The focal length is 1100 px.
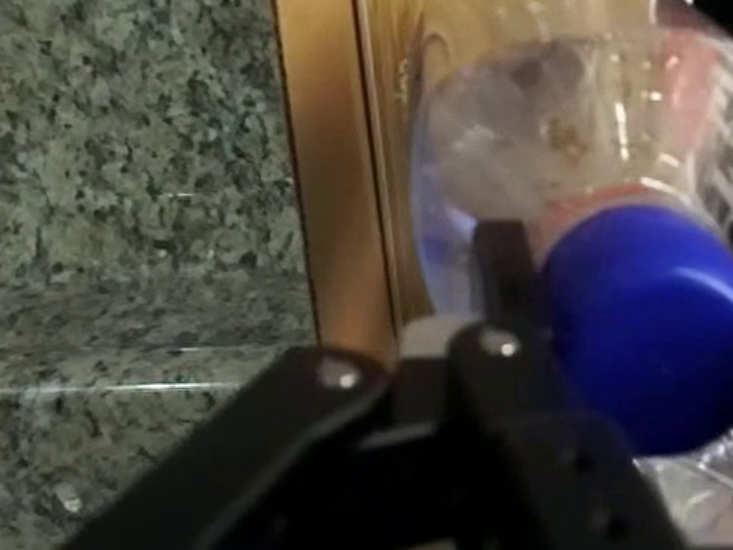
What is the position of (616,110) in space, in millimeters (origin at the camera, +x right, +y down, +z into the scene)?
(41, -27, 176)

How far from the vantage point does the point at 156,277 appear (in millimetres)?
549

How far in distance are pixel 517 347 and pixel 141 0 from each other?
41.0 centimetres

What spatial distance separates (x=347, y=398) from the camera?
0.383 feet

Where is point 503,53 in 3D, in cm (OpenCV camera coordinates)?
(2.4, -3.9, 19.2)

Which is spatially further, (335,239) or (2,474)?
(2,474)

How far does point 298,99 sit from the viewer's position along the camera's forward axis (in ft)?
0.797

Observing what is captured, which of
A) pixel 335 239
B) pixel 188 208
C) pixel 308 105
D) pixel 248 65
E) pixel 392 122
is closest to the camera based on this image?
pixel 308 105

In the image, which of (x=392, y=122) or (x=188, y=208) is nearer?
(x=392, y=122)

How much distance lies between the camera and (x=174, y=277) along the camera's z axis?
54.7cm

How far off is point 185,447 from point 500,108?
95mm

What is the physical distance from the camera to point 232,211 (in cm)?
53.0

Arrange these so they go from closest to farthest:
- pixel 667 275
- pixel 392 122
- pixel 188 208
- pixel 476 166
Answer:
1. pixel 667 275
2. pixel 476 166
3. pixel 392 122
4. pixel 188 208

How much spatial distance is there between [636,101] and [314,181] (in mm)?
95

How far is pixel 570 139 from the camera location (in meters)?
0.175

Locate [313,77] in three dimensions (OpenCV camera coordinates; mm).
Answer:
(-12, -47, 257)

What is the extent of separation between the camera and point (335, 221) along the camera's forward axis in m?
0.277

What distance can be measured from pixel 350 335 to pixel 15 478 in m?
0.232

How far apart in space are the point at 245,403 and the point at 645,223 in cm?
6.4

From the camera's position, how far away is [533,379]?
0.391 feet

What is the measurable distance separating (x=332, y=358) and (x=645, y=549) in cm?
4.6

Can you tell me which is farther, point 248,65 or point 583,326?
point 248,65

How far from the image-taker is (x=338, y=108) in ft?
0.932
